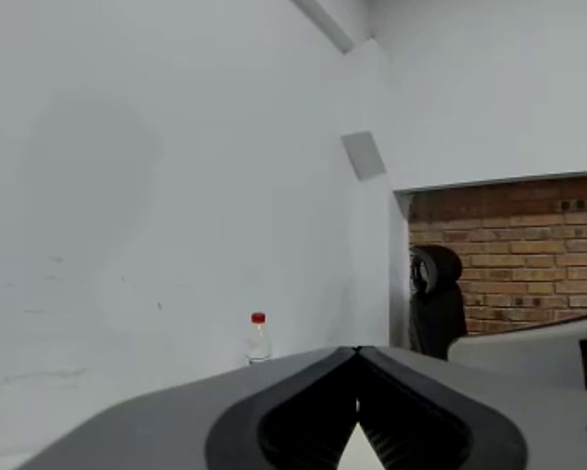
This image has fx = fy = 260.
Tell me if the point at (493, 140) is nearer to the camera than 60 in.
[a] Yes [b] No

[a]

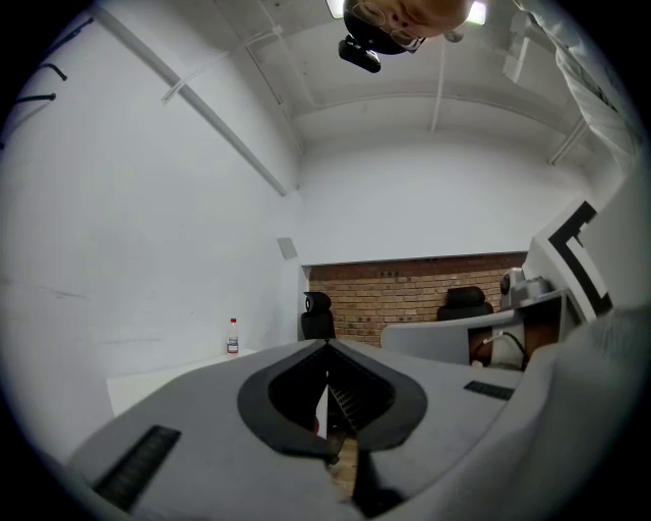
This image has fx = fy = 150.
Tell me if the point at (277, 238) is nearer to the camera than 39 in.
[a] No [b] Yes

[a]

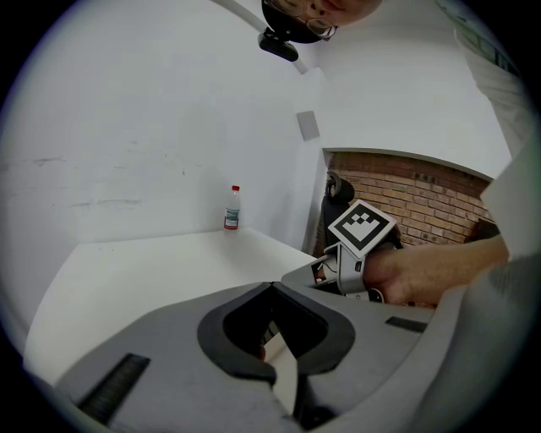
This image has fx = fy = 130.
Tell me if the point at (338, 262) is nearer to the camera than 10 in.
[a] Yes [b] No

[a]

